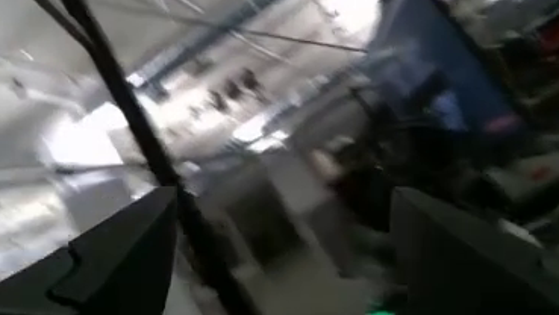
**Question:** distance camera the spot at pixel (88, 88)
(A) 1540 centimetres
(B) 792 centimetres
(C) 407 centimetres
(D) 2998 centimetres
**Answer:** (C) 407 centimetres

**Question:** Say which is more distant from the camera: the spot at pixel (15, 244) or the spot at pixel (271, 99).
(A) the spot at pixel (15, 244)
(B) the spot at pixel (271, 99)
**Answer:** (B) the spot at pixel (271, 99)

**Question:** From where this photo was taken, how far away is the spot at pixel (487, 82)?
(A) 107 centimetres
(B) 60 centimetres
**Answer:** (A) 107 centimetres

